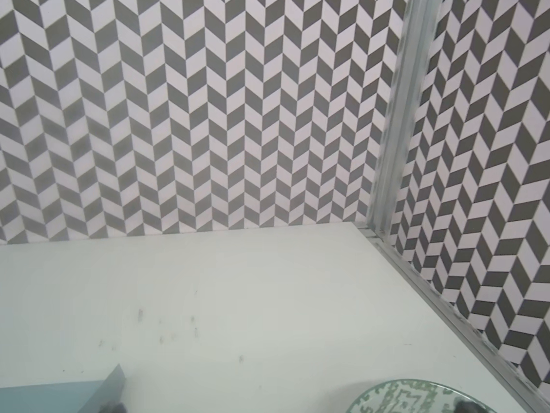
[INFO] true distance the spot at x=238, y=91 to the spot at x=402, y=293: 0.320 metres
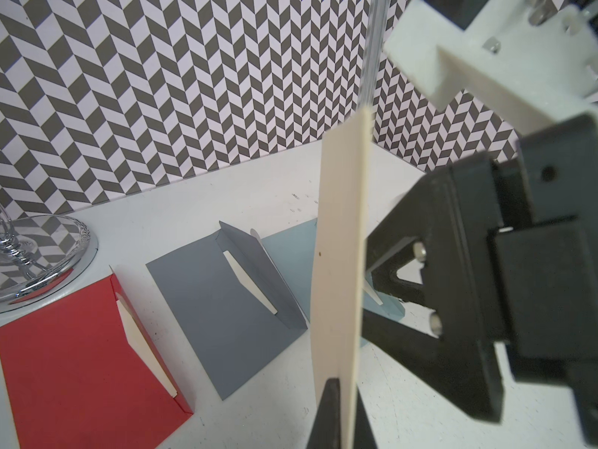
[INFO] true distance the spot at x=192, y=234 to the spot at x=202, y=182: 0.140 metres
